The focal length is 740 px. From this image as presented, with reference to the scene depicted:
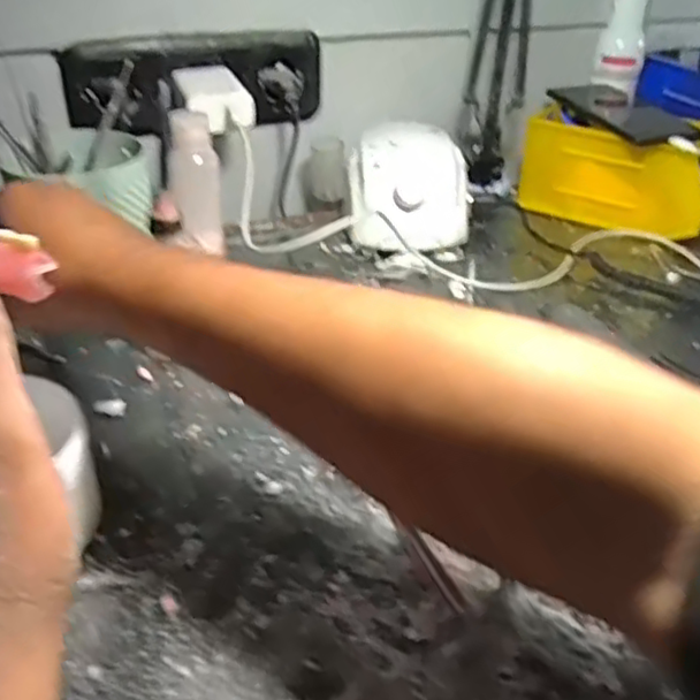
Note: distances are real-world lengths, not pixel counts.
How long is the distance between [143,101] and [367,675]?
50.7cm

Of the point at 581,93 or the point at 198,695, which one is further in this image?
the point at 581,93

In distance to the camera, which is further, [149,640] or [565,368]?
[149,640]

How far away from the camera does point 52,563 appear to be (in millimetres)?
208

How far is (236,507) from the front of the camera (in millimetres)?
389

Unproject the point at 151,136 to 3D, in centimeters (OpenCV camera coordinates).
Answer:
(-17.5, -18.8, 65.4)

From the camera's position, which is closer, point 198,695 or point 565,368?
point 565,368

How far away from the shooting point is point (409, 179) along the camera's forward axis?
0.63m

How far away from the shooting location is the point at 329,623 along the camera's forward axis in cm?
33.0

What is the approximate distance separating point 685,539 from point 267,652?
0.600 feet

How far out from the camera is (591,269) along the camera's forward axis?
2.037ft

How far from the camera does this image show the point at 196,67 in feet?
2.07

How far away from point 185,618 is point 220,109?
1.333ft

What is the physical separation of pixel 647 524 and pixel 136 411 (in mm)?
319

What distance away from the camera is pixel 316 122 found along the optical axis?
2.316ft

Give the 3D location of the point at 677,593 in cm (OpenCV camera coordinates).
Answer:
(9.4, 7.0, 21.3)

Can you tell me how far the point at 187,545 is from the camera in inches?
14.33

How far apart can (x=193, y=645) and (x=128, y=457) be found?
13.0cm

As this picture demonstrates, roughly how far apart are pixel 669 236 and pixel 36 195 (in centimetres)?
53.8

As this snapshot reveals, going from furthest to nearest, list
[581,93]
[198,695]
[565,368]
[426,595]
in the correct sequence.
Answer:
1. [581,93]
2. [426,595]
3. [198,695]
4. [565,368]

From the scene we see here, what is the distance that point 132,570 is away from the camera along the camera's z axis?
1.148ft

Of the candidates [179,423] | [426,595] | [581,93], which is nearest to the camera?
[426,595]

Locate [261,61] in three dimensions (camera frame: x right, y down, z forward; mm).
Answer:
(-80, -261, 672)
